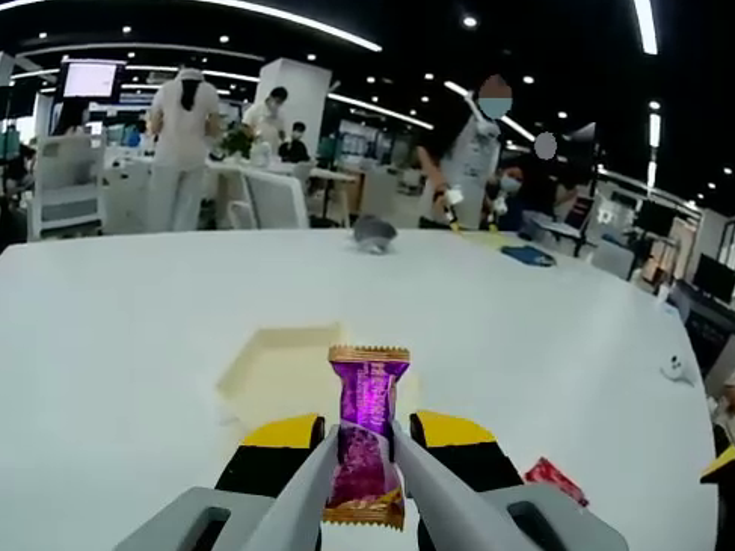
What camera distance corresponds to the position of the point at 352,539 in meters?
0.182

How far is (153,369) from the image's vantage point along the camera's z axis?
0.294 m

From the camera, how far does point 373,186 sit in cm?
479.2

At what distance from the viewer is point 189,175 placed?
173.2cm

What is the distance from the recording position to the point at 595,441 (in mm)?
299

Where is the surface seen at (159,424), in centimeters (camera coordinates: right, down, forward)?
(-19.5, 14.3, 23.2)

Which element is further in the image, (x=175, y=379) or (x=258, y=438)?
(x=175, y=379)

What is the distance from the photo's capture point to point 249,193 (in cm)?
119.0

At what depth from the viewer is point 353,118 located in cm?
519.7

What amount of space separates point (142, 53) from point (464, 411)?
6543 mm

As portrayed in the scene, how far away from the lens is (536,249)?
138.2 cm

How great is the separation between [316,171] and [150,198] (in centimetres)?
179.9

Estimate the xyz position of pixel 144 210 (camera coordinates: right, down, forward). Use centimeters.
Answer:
(-161.3, -45.8, 187.1)

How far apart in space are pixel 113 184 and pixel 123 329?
6.714ft

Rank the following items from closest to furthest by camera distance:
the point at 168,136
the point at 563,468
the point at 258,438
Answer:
1. the point at 258,438
2. the point at 563,468
3. the point at 168,136

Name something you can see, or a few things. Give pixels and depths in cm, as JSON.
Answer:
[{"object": "purple candy", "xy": [367, 437], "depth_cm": 10.0}]

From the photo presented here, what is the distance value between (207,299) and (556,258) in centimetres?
149.1

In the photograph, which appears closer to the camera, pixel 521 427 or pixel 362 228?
pixel 521 427
